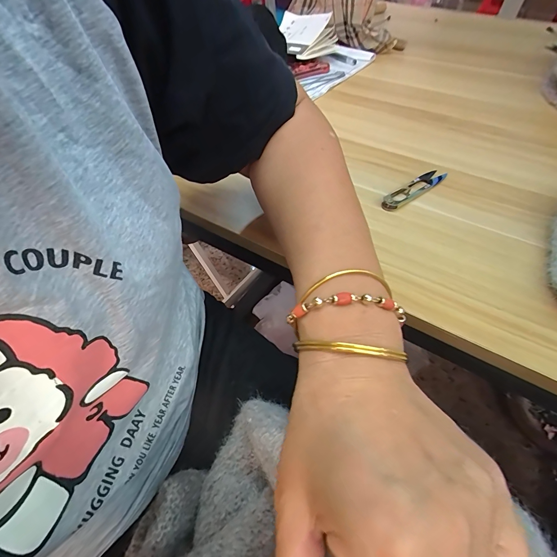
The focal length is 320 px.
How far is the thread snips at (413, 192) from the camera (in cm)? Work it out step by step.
Opposite edges: (383, 209), (444, 173)
True span: about 7.9 cm
Span in pixels = sqrt((444 - 383)^2 + (209 - 173)^2) = 71 px
Depth = focal length * true span / span in pixels = 320 * 7.9 / 71 = 35.6 cm
